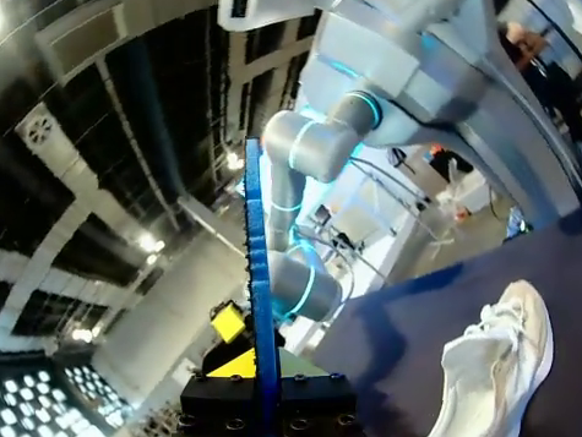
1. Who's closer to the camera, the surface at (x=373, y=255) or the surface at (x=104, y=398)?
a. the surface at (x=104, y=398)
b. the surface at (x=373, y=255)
b. the surface at (x=373, y=255)
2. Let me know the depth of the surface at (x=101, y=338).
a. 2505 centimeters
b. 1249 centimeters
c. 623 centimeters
c. 623 centimeters
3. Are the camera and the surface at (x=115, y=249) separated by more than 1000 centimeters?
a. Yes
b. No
b. No
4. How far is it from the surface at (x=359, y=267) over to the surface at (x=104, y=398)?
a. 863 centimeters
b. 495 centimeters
a. 863 centimeters
